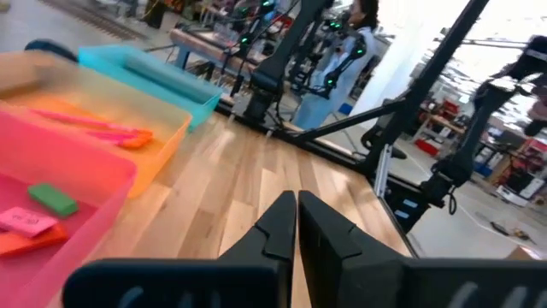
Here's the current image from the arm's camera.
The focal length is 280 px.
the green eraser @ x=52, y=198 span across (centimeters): 2.1
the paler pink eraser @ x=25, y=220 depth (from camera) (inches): 9.6
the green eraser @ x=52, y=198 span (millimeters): 51
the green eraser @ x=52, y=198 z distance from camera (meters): 0.283
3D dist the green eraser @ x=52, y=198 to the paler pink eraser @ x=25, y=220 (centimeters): 4.2
